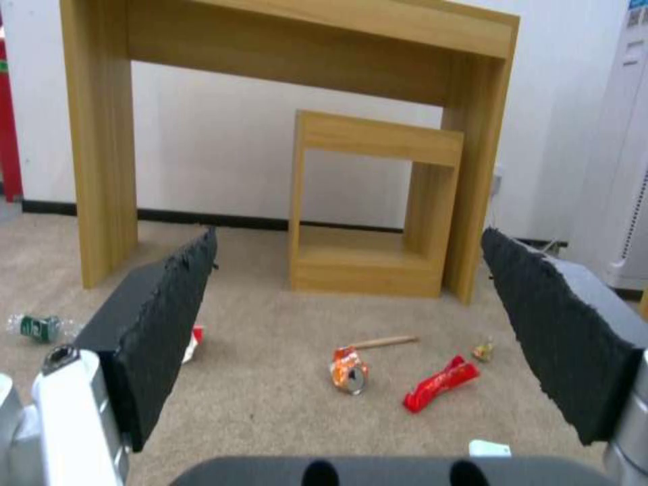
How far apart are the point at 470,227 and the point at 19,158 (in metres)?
1.991

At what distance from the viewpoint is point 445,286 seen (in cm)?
135.1

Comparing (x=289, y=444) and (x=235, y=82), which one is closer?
(x=289, y=444)

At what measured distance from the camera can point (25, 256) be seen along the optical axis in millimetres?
1147

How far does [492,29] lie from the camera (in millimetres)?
1053

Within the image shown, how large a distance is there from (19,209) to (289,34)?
4.701 feet

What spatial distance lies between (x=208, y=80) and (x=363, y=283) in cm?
104.9

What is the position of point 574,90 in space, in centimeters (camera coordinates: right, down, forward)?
(142.7, -65.0, 180.2)

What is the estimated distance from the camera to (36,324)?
0.762 m

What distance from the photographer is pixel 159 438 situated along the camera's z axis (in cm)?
61.4

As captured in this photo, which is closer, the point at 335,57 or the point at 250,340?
the point at 250,340

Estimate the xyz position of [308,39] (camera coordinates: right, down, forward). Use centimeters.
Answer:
(-5.9, -60.2, 126.4)

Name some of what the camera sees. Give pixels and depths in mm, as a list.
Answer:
- orange packet (348, 369): 769 mm

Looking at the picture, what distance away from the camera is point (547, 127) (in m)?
1.833

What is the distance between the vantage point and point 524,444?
700 mm

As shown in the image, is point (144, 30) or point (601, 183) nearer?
point (144, 30)

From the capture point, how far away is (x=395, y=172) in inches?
68.67

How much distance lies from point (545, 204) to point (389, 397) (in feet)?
5.645
